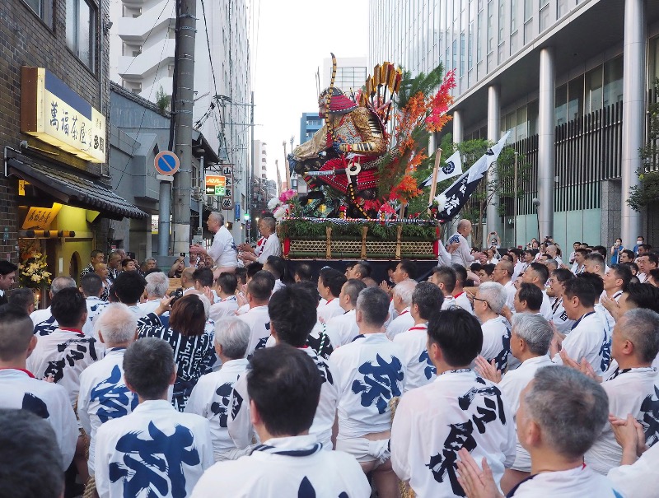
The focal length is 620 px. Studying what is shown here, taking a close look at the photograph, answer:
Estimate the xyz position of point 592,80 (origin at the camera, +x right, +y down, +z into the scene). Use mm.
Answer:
(12116, -7774, 28312)

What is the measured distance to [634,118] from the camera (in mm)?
20656

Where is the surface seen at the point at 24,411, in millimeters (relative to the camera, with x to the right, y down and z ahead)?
(-880, 468, 1773)

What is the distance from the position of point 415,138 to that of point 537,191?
21.2 meters

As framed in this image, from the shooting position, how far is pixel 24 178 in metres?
9.27

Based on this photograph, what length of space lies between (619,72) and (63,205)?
23103 mm

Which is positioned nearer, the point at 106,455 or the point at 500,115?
the point at 106,455

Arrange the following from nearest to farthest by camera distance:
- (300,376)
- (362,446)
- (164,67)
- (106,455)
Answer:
(300,376) < (106,455) < (362,446) < (164,67)

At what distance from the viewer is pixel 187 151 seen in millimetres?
10719

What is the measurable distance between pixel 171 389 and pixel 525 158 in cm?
3248

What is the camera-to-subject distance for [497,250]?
18.7 m

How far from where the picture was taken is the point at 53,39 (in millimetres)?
11148

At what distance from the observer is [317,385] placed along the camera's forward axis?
2.45 meters

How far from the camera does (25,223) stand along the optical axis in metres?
10.2

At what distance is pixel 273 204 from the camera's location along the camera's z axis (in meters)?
11.9

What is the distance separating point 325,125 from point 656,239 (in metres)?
16.5

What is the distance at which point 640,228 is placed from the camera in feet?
73.9

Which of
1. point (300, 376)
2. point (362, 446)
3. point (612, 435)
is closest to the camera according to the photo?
point (300, 376)

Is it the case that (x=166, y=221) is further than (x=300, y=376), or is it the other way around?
(x=166, y=221)

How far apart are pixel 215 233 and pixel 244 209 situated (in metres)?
58.2

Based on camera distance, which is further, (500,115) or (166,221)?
(500,115)

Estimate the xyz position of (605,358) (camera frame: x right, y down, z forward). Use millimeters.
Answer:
(2291, 911, 5113)

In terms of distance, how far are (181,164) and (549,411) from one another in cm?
922
